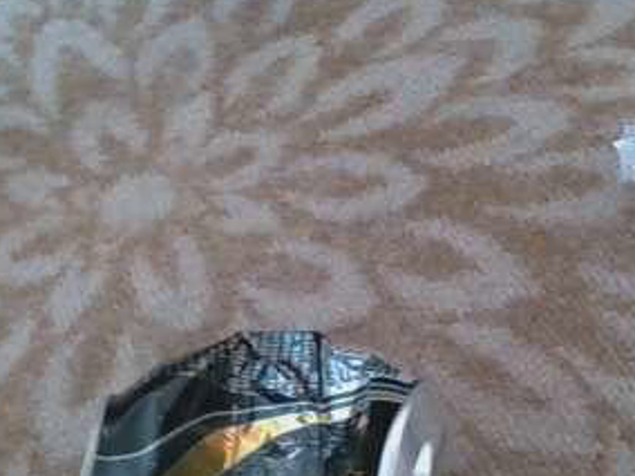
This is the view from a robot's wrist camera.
**the depth at the point at (x=481, y=211)?**
31.6 centimetres.

**Which is further into the scene, the point at (x=421, y=59) or the point at (x=501, y=233)?**
The point at (x=421, y=59).

**From where this photo was taken, how far away is the point at (x=618, y=177)?**
31.3 centimetres.

**What's the z-distance of the point at (x=148, y=108) from the camera?**
38.3 centimetres.

**Depth estimate for the point at (x=195, y=284), please.**
31.8 centimetres.

**Guess how far the point at (x=526, y=139) is from the lens.**
33.3 centimetres.

